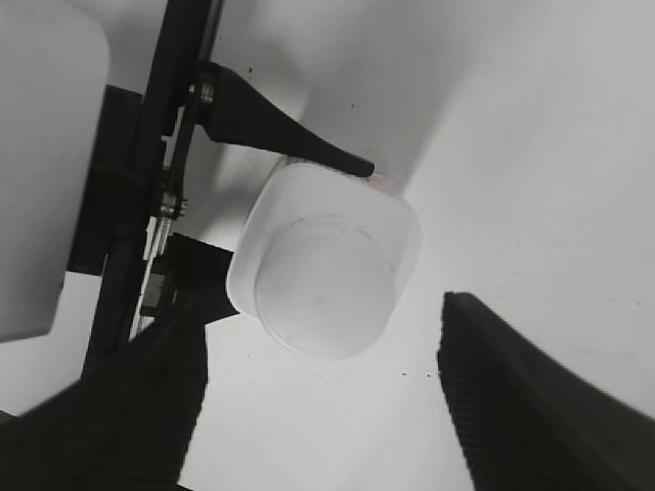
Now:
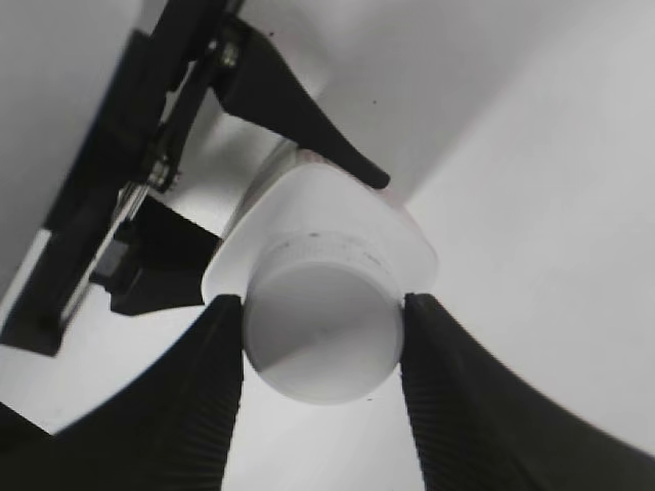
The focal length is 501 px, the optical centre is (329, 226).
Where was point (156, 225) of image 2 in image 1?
[184, 254]
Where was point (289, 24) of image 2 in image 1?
[263, 57]
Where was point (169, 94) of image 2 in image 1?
[166, 138]
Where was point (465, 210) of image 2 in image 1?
[464, 182]
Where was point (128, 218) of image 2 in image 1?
[159, 253]
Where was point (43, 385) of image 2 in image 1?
hidden
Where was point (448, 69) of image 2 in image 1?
[414, 58]
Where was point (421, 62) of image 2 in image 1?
[388, 60]
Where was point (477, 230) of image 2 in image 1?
[481, 198]
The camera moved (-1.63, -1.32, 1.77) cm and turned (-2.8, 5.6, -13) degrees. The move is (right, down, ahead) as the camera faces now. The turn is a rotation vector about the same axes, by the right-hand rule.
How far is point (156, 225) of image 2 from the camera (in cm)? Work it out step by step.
In image 1: (184, 254)
Lens distortion: small
Without the rotation = (184, 254) rotated by (2.8, -5.6, 13) degrees = (130, 190)
Shift in y = 190 - 225 = -35 px
Pixels from centre = 190 - 226 = -36 px
Depth = (focal length * move down - pixels from centre * move ahead) / shift = (501 * (-1.32) - (-36) * 1.77) / (-35) = (-661.32 - (-63.72)) / (-35) = -597.6 / (-35) = 17.1 cm
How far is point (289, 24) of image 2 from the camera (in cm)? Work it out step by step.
In image 1: (263, 57)
Lens distortion: small
Without the rotation = (263, 57) rotated by (2.8, -5.6, 13) degrees = (255, 10)
Shift in x = 255 - 289 = -34 px
Pixels from centre = 255 - 329 = -74 px
Depth = (focal length * move right - pixels from centre * move ahead) / shift = (501 * (-1.63) - (-74) * 1.77) / (-34) = (-816.63 - (-130.98)) / (-34) = -685.65 / (-34) = 20.2 cm
